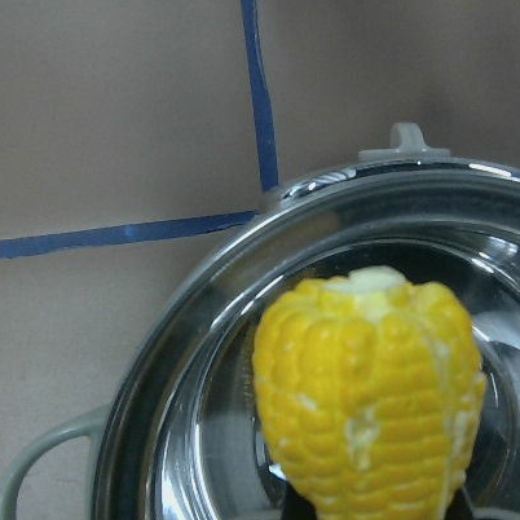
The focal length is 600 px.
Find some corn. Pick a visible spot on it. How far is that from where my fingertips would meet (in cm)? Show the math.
Where the fingertips would meet: at (366, 484), depth ~ 16.0 cm
Corn: at (370, 383), depth ~ 12.4 cm
Ahead = object depth - fingertip depth = 12.4 - 16.0 = -3.6 cm
Right of the fingertips ~ -0.2 cm
Down from the fingertips ~ -3.4 cm
Distance = sqrt(ahead**2 + right**2 + down**2) = sqrt((-3.6)**2 + (-0.2)**2 + (-3.4)**2) = 5.0 cm
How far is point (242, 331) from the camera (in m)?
0.208
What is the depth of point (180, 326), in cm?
18.8
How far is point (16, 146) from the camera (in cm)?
31.0
